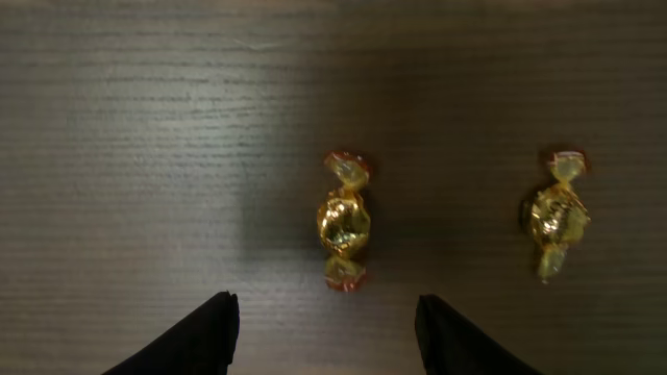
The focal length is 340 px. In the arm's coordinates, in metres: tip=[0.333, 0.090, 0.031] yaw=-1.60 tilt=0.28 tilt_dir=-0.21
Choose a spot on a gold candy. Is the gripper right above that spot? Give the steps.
Gold candy: pixel (344, 221)
Where the gripper would land: (328, 250)
Gap right in the picture ~ 0.006 m
Gap up in the picture ~ 0.013 m
Picture right, in the arm's axes = (cos(yaw), sin(yaw)) = (cos(-1.60), sin(-1.60)) = (-0.029, -1.000)
Picture up, in the arm's axes = (-sin(yaw), cos(yaw)) = (1.000, -0.029)
Move = gap right * picture right + gap up * picture up = 0.006 * (-0.029, -1.000) + 0.013 * (1.000, -0.029) = (0.013, -0.006) m
Goal = tip + move = (0.333, 0.090) + (0.013, -0.006) = (0.346, 0.084) m
Distance to move = sqrt(0.013**2 + (-0.006)**2) = 0.014 m
Lined up (within 0.02 m)? 0.014 < 0.02, so yes
